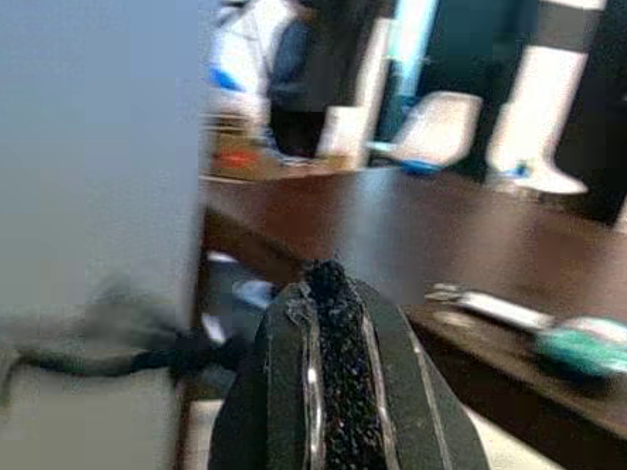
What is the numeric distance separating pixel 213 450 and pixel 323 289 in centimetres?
3.2

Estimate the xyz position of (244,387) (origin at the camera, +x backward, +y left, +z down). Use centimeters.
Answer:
(-8.0, 1.0, 2.1)

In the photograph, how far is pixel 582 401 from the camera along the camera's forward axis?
0.518m

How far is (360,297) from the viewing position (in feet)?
0.310

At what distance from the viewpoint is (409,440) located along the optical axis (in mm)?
74

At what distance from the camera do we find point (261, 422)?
0.246 feet

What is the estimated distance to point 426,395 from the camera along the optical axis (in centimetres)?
8.1

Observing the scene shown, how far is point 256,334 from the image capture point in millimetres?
88

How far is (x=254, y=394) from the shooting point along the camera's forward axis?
0.258ft

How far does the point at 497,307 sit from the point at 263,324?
2.095 ft

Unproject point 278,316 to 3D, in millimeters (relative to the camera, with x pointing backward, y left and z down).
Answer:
(-89, 6, 13)

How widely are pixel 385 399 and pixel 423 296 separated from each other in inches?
24.11

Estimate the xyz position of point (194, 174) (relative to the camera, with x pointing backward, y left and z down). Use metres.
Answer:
(-0.761, 0.160, -0.081)

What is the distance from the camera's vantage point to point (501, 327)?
0.642 meters

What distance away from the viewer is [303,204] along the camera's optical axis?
3.129 ft

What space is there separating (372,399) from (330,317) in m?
0.016
